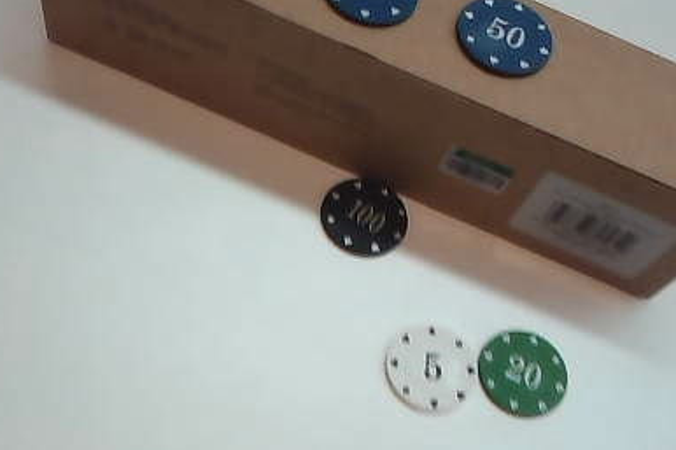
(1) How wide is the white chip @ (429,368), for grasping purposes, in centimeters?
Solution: 3.8
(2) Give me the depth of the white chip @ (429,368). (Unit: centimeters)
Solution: 32.4
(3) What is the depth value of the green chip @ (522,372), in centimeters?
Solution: 33.1
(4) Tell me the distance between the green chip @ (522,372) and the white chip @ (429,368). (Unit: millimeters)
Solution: 40
